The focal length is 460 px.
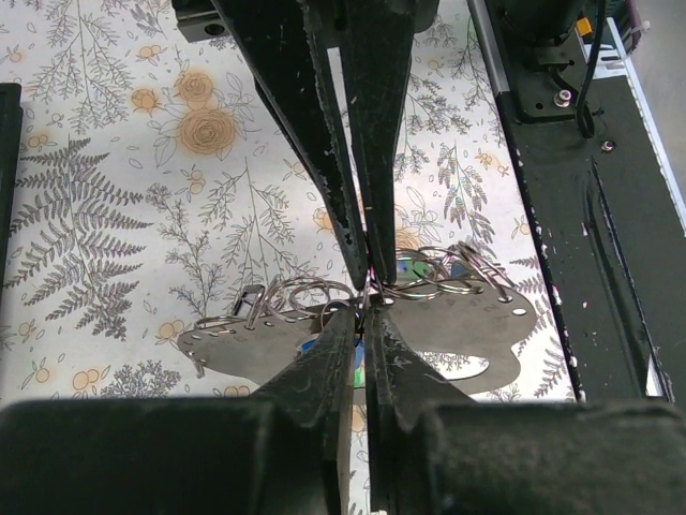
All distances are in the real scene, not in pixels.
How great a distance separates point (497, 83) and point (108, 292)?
1.120 feet

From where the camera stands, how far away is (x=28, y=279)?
0.322m

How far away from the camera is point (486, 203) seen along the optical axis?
1.147ft

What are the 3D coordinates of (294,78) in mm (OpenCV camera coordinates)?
(-10, -37, 98)

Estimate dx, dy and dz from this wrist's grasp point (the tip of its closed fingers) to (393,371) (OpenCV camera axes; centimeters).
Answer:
(0.3, 0.2, -5.9)

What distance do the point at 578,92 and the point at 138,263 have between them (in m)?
0.365

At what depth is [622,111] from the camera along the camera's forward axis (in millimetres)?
376

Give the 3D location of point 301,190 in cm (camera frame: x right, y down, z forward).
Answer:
(-3.0, -5.0, 34.8)

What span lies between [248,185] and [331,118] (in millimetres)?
255

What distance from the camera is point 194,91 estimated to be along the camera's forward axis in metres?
0.371

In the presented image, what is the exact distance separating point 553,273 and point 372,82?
0.927 ft

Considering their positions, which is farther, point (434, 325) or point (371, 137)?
point (434, 325)

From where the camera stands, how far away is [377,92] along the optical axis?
0.101 m

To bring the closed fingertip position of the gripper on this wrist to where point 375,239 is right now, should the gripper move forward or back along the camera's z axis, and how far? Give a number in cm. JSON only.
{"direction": "back", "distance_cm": 2.5}

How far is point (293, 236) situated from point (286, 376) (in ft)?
0.827

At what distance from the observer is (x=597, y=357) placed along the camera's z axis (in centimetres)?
31.5

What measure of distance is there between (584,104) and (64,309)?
418 mm

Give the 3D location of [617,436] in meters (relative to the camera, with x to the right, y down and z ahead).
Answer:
(0.019, 0.012, 0.030)

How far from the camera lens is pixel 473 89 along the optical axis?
0.381 m

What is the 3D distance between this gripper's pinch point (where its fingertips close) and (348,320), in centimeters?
2.2

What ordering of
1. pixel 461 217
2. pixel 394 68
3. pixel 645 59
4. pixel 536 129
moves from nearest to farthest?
1. pixel 394 68
2. pixel 461 217
3. pixel 536 129
4. pixel 645 59

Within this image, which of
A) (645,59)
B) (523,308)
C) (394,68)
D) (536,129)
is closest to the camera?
(394,68)

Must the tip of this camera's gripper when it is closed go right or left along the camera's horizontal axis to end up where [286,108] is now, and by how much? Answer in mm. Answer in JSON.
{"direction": "left", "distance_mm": 19}

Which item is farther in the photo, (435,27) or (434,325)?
(435,27)

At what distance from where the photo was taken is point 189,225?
337mm

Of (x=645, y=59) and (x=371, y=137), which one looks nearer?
(x=371, y=137)

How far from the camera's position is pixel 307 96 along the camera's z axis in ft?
0.328
